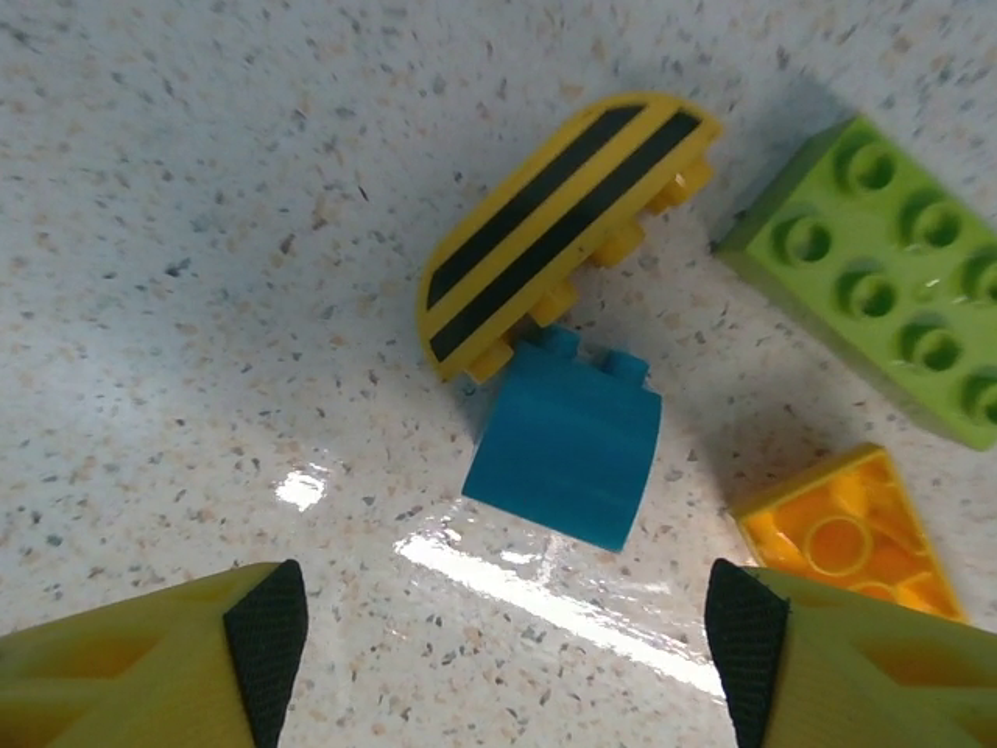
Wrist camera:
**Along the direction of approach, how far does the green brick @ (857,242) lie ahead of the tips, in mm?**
44 mm

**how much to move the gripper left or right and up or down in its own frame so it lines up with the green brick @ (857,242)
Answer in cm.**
Right by 6.5 cm / up by 4.4 cm

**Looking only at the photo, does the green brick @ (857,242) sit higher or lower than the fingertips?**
Higher

